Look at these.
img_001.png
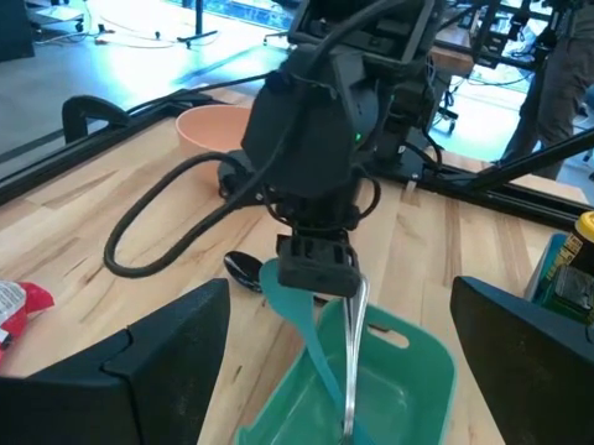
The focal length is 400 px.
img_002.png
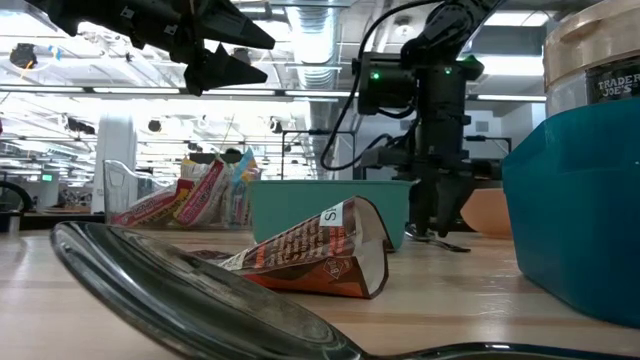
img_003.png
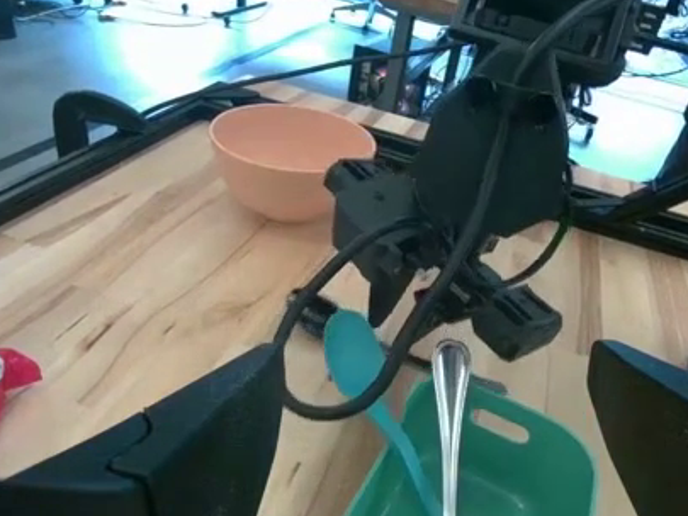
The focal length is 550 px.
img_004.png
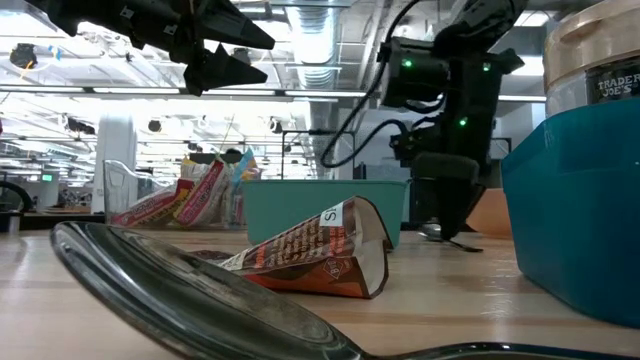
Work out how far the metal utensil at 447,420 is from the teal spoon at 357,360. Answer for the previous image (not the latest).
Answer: roughly 5.9 cm
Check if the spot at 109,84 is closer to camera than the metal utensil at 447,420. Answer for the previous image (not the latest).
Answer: no
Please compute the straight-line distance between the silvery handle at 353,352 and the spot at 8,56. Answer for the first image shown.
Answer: roughly 391.4 cm
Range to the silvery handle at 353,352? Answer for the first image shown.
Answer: roughly 28.0 cm
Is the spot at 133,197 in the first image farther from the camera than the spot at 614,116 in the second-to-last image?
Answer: no
